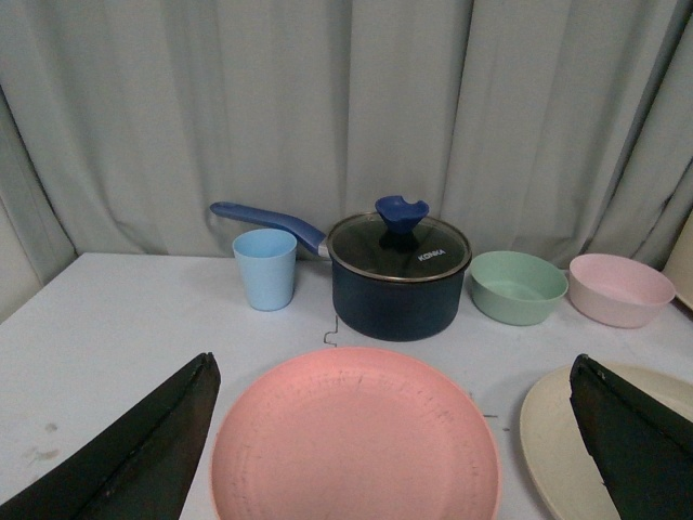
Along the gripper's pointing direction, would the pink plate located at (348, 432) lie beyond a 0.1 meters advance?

yep

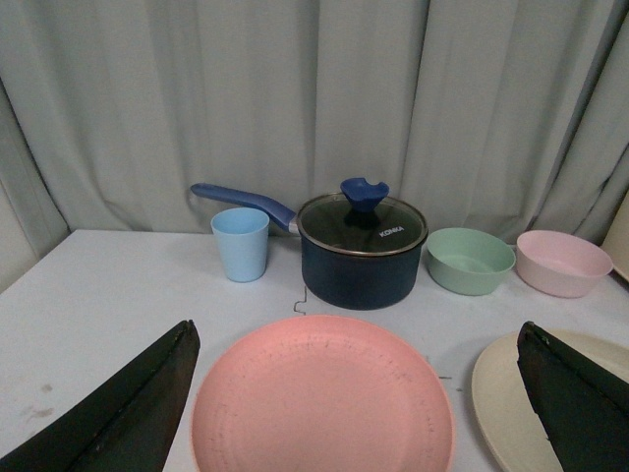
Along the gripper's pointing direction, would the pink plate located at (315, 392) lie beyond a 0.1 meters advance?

yep

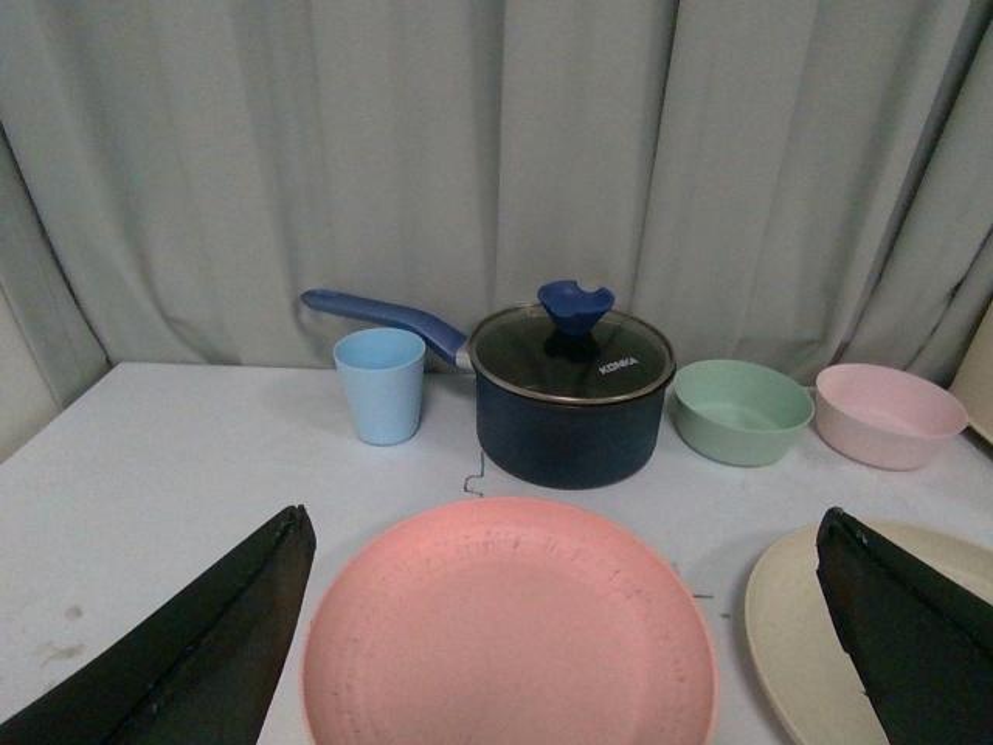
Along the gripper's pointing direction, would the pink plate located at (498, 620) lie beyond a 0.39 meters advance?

nope

